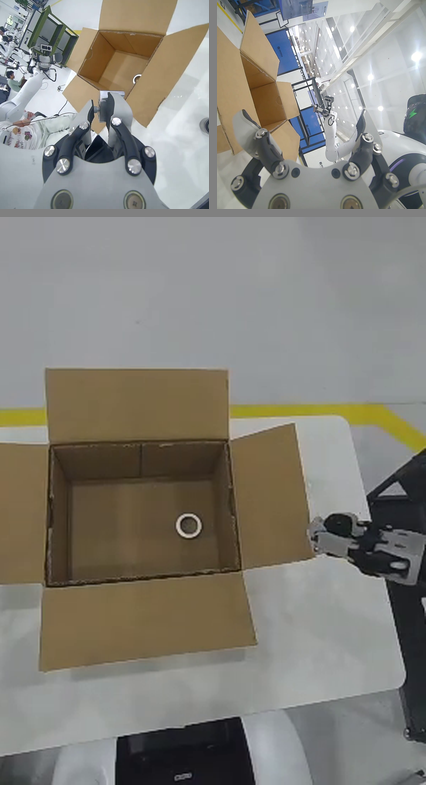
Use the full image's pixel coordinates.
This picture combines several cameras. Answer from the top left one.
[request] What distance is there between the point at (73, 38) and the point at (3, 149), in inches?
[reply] About 80.9 inches.
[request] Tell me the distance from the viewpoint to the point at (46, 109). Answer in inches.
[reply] About 87.5 inches.
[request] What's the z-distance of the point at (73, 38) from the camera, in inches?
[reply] About 68.1 inches.
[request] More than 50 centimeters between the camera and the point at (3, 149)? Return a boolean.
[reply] False
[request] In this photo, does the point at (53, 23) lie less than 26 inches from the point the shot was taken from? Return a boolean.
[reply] False
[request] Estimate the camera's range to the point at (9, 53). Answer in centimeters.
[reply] About 203.5 centimeters.
